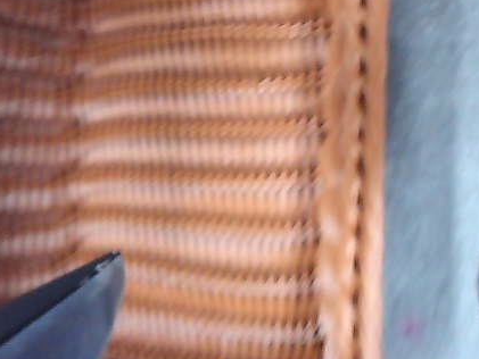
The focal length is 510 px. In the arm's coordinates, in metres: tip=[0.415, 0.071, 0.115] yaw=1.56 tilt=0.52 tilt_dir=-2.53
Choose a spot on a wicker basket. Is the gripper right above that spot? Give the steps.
Wicker basket: at (162, 73)
Spot straight below the gripper: (348, 250)
Error right in the image ≈ -0.107 m
Error up in the image ≈ 0.077 m
Image right, in the arm's axes = (cos(yaw), sin(yaw)) = (cos(1.56), sin(1.56)) = (0.011, 1.000)
Image up, in the arm's axes = (-sin(yaw), cos(yaw)) = (-1.000, 0.011)
Move = error right × image right + error up × image up = -0.107 × (0.011, 1.000) + 0.077 × (-1.000, 0.011) = (-0.078, -0.106) m
New position = tip + move = (0.415, 0.071) + (-0.078, -0.106) = (0.337, -0.035) m
Length of the move = √((-0.078)² + (-0.106)²) = 0.132 m
Lined up (within 0.02 m)? 0.132 ≥ 0.02, so no
